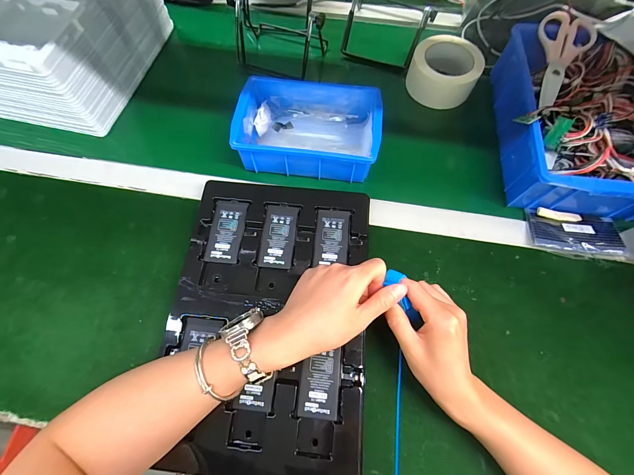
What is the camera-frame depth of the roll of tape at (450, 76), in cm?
48.2
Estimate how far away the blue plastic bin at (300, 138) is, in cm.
43.7
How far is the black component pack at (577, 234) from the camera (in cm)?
39.3
